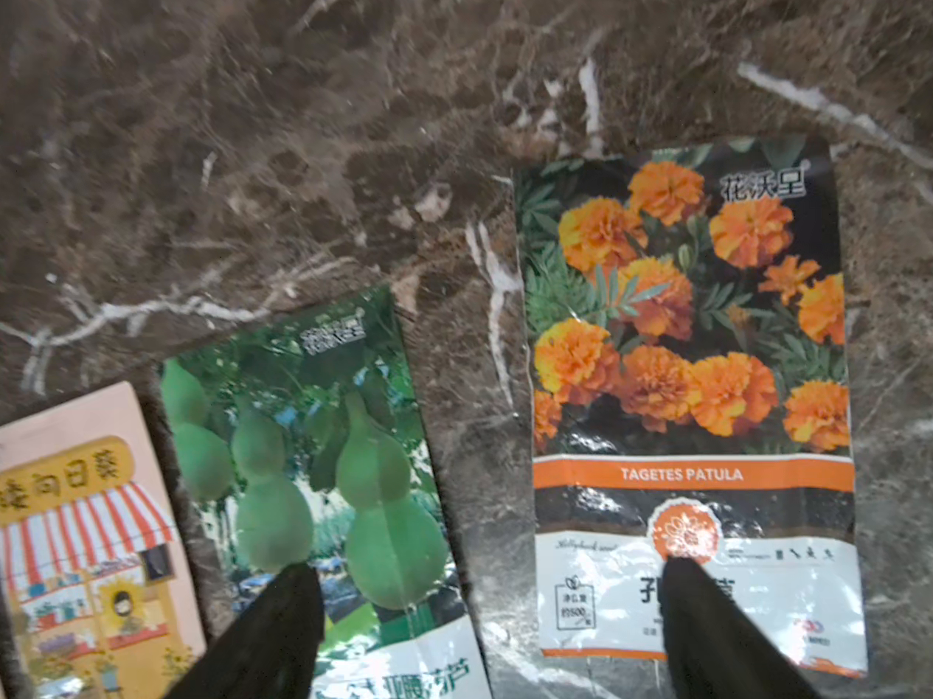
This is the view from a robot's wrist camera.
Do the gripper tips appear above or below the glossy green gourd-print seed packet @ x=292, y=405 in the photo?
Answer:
below
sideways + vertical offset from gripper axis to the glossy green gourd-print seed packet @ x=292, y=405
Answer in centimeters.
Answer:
left 8.6, down 4.3
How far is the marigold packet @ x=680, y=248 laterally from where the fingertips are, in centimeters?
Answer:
right 6.8
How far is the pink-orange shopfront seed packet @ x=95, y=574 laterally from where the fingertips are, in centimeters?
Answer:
left 18.8
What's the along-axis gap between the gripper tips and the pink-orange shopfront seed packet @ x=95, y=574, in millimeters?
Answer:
93
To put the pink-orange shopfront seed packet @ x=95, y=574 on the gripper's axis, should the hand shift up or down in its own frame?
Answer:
down
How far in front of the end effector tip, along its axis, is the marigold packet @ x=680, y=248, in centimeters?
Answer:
10.8
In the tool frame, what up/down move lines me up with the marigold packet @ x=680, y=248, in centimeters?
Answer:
up 2.5
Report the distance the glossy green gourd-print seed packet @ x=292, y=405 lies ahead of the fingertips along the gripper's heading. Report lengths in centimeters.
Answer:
11.0
